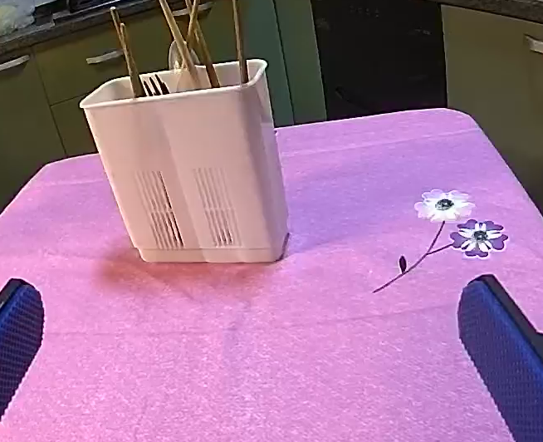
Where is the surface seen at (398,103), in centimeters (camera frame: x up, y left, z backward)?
(30.4, -34.0, -130.3)

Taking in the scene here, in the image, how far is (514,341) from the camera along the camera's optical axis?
0.300 ft

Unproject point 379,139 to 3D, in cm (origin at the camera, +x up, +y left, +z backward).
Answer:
(9.4, -12.8, -59.1)

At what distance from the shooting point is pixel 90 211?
56.0 centimetres

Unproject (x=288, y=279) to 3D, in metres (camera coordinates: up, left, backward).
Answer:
(-0.047, -0.014, -0.412)

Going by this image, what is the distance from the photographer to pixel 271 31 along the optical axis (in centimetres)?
179.6

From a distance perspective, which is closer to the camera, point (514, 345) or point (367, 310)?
point (514, 345)

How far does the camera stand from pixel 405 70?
1.211 meters

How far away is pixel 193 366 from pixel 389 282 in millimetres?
160

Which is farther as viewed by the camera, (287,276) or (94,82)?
(94,82)

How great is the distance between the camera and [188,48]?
391 mm

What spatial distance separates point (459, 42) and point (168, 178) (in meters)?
0.837

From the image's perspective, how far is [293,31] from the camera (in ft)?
5.583

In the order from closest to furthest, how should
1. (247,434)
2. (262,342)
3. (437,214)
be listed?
(247,434) < (262,342) < (437,214)

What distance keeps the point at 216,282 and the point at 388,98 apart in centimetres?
106.4

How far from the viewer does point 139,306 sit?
1.350 ft

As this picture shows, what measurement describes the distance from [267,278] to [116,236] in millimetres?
180

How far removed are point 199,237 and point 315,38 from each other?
4.328 feet

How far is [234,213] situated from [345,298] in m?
0.109

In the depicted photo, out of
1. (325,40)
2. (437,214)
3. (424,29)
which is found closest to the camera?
(437,214)

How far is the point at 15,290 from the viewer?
106 mm

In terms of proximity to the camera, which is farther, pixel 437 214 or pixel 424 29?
pixel 424 29

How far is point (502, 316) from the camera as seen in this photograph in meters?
0.098
